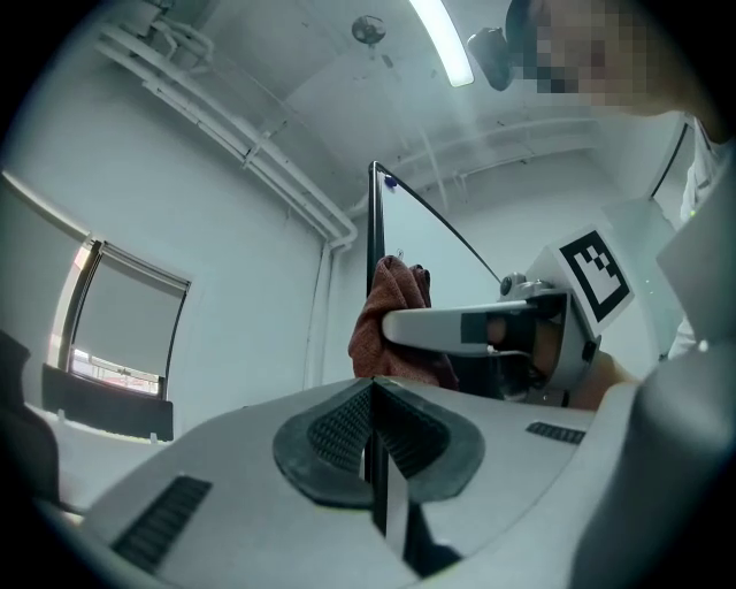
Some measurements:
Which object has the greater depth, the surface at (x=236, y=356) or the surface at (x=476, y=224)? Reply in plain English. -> The surface at (x=476, y=224) sits farther back.
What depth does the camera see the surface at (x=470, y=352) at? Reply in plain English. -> Somewhere near 0.091 m.
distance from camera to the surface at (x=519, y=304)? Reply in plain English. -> Around 0.082 m.
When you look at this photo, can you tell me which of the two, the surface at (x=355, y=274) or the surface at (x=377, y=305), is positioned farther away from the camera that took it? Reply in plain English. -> I think the surface at (x=355, y=274).
